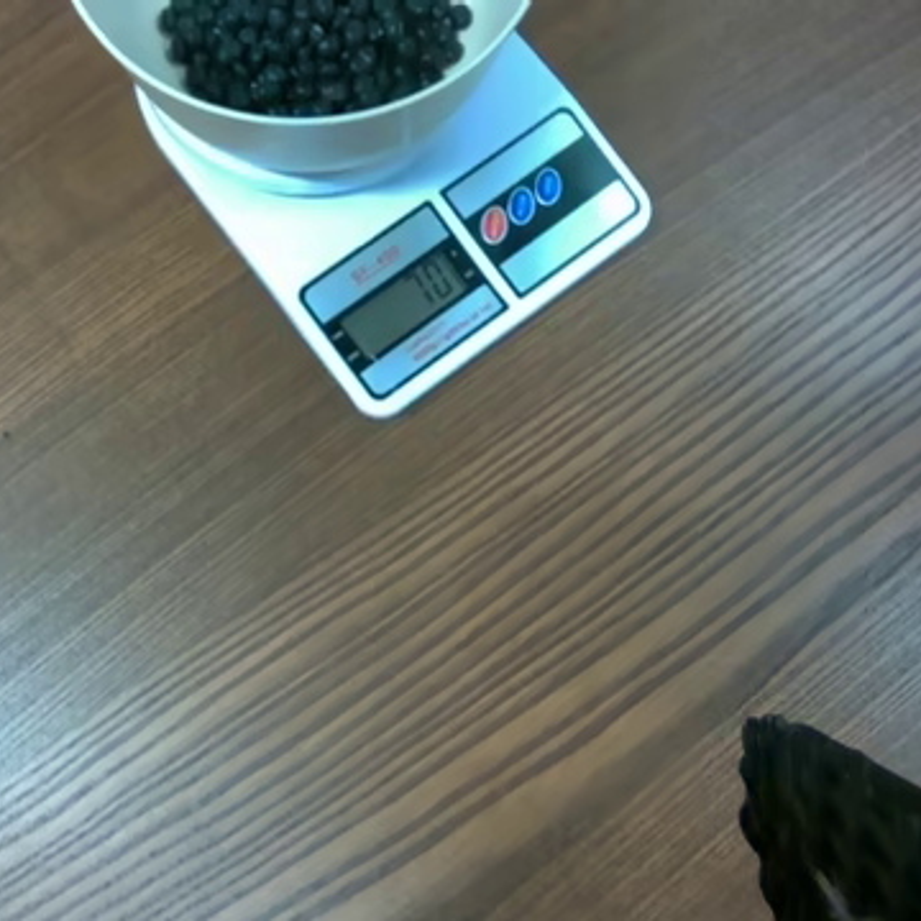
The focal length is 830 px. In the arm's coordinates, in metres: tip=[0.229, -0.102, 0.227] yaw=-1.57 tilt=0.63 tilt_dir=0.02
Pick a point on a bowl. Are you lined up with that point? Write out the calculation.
Bowl: pixel (331, 144)
Where the gripper would land if lowered straight down: (384, 654)
Offset right in the image ≈ -0.018 m
Offset up in the image ≈ 0.169 m
Image right, in the arm's axes = (cos(yaw), sin(yaw)) = (cos(-1.57), sin(-1.57)) = (0.001, -1.000)
Image up, in the arm's axes = (-sin(yaw), cos(yaw)) = (1.000, 0.001)
Move = offset right × image right + offset up × image up = -0.018 × (0.001, -1.000) + 0.169 × (1.000, 0.001) = (0.169, 0.018) m
Goal = tip + move = (0.229, -0.102) + (0.169, 0.018) = (0.398, -0.084) m
Distance to move = √(0.169² + 0.018²) = 0.170 m
Lined up (within 0.02 m)? 0.170 ≥ 0.02, so no
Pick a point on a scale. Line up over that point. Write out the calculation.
Scale: pixel (410, 257)
Where the gripper would land if lowered straight down: (384, 654)
Offset right in the image ≈ 0.009 m
Offset up in the image ≈ 0.157 m
Image right, in the arm's axes = (cos(yaw), sin(yaw)) = (cos(-1.57), sin(-1.57)) = (0.001, -1.000)
Image up, in the arm's axes = (-sin(yaw), cos(yaw)) = (1.000, 0.001)
Move = offset right × image right + offset up × image up = 0.009 × (0.001, -1.000) + 0.157 × (1.000, 0.001) = (0.157, -0.009) m
Goal = tip + move = (0.229, -0.102) + (0.157, -0.009) = (0.386, -0.111) m
Distance to move = √(0.157² + (-0.009)²) = 0.157 m
Lined up before the move (within 0.02 m)? 0.157 ≥ 0.02, so no
